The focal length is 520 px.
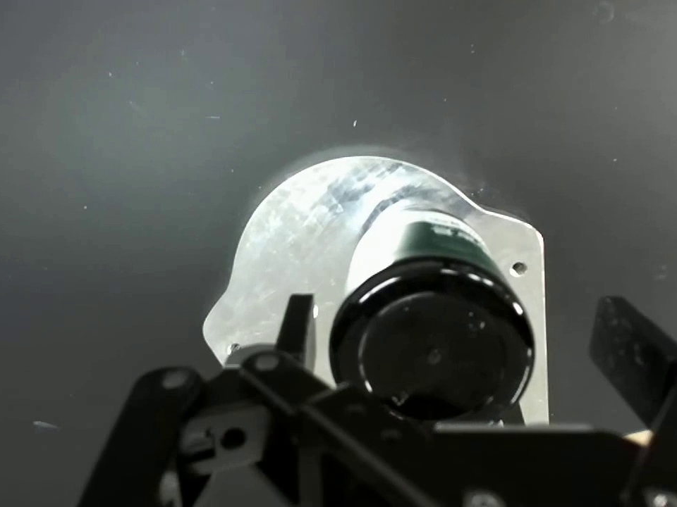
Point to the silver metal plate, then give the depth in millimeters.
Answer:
(301,247), 270 millimeters

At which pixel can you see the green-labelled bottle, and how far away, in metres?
(435, 317), 0.147 metres

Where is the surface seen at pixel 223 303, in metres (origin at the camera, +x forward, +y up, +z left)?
(0.282, -0.027, 0.062)

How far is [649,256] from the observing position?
10.72 inches

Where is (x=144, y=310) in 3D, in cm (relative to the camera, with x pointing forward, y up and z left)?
(31.1, -3.4, 11.4)

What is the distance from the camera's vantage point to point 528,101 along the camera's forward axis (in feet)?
0.85

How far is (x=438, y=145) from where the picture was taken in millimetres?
268

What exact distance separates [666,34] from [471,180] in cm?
11.4

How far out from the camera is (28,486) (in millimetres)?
357

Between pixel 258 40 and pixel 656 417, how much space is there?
236mm

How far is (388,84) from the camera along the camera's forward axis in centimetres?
26.3

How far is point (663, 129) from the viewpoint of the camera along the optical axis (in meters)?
0.26

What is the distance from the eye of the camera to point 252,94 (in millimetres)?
271

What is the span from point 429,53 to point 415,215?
0.09 meters

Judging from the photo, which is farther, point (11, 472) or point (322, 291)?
point (11, 472)

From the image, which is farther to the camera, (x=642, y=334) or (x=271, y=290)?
(x=271, y=290)

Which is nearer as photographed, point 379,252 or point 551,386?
point 379,252

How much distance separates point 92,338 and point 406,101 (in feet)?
0.76

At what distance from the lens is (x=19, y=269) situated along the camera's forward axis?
12.32 inches
